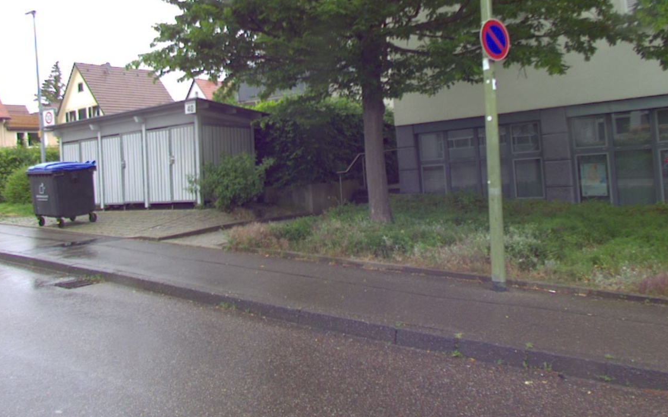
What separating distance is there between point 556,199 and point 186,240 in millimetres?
6918

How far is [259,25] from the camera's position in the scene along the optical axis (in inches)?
331

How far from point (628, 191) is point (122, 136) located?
1243 centimetres

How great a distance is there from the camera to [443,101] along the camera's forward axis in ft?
42.2

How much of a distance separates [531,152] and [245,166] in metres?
5.67

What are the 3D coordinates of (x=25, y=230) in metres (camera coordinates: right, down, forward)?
(-6.31, 0.46, 11.66)

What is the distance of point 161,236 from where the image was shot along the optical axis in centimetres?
975

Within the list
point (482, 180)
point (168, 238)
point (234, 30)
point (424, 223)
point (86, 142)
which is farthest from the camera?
point (86, 142)

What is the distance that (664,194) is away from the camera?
36.3 feet

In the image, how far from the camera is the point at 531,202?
10.9 metres

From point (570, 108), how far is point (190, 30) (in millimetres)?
7187

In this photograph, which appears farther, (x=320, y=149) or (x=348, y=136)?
(x=348, y=136)

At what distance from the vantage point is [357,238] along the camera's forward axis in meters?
8.35

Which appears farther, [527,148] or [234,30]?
[527,148]

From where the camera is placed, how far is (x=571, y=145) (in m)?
11.7

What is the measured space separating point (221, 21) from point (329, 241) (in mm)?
3257

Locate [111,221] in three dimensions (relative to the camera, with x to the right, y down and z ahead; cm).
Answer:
(-470, 28, 1219)

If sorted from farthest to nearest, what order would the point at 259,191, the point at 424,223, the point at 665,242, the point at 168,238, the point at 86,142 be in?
the point at 86,142 > the point at 259,191 > the point at 168,238 > the point at 424,223 > the point at 665,242

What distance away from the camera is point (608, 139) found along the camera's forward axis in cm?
1155

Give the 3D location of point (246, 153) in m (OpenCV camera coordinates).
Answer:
(-1.78, -1.07, 11.78)

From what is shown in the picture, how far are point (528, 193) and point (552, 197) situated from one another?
25.9 inches

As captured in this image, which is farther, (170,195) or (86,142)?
(86,142)

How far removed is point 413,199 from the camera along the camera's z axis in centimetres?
1222
